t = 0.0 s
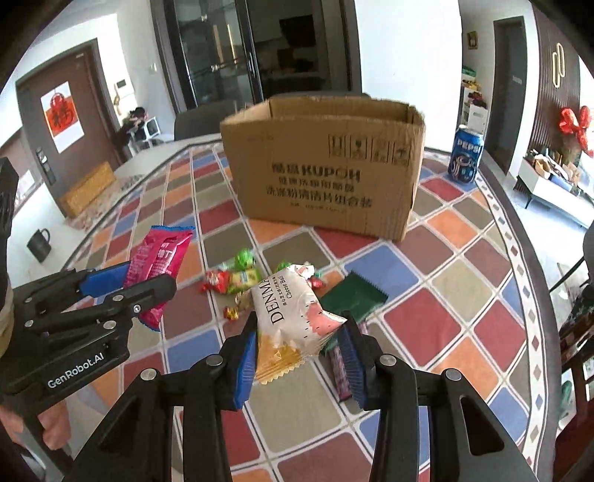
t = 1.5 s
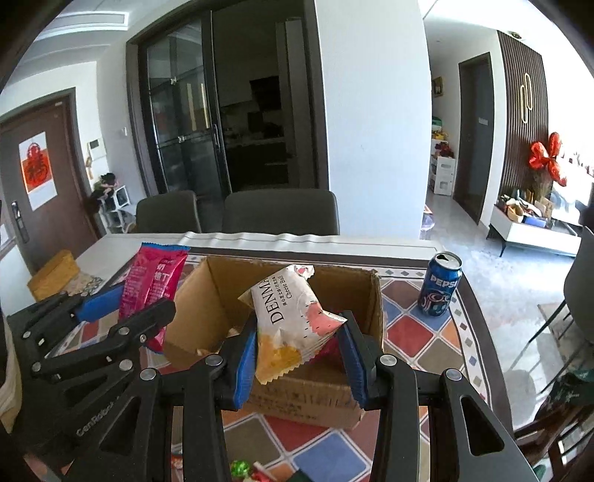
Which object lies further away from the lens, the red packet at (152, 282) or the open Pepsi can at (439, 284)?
open Pepsi can
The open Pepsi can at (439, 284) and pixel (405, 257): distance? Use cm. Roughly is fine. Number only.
21
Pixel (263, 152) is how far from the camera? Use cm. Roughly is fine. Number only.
309
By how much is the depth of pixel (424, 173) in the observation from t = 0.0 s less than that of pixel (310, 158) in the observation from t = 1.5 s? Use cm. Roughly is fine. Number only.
100
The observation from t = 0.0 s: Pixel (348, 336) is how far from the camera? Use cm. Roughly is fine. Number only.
9
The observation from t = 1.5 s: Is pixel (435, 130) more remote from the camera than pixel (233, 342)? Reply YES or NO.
YES
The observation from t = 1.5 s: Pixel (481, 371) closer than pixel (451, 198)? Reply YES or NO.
YES
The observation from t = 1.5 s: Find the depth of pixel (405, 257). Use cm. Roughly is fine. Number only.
52
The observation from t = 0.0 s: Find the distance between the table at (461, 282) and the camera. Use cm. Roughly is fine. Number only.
22
